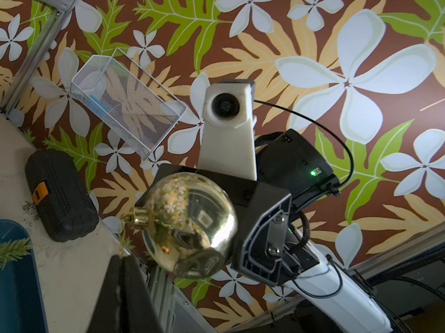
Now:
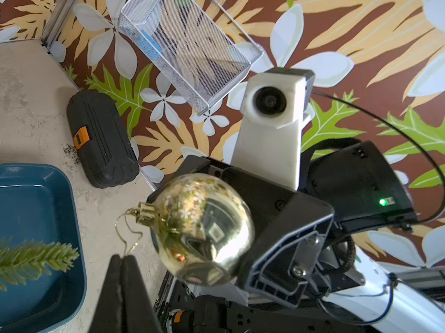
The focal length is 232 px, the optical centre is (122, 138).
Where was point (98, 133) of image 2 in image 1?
[57, 186]
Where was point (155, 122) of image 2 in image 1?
[111, 173]
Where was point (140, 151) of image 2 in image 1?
[100, 203]
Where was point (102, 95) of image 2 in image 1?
[60, 152]
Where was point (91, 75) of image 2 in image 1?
[48, 136]
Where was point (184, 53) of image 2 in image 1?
[128, 112]
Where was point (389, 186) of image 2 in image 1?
moved
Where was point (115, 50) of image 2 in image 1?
[69, 113]
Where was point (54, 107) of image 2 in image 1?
[12, 167]
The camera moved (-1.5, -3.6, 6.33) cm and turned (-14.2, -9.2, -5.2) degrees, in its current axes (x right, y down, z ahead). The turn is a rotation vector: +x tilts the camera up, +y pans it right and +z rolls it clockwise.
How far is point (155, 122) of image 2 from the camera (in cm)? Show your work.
Same point in image 1: (111, 173)
Lens distortion: small
With the camera's turn undone = (111, 173) rotated by (14.2, 9.2, 5.2) degrees = (148, 116)
Disparity in x = 148 - 155 = -7 px, too small to triangulate
Depth by eye ~ 70.2 cm
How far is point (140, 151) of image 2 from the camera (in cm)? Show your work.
Same point in image 1: (100, 203)
Lens distortion: small, but non-square pixels can throw off triangulation
Depth by eye ~ 77.2 cm
